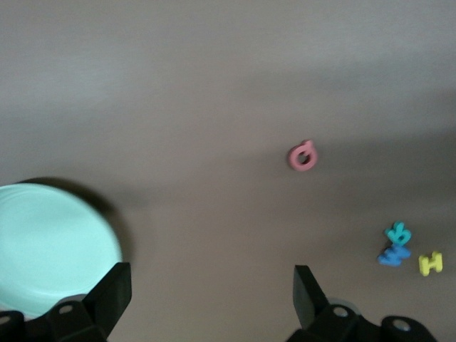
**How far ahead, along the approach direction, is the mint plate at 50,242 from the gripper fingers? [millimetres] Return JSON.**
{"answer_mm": 197}

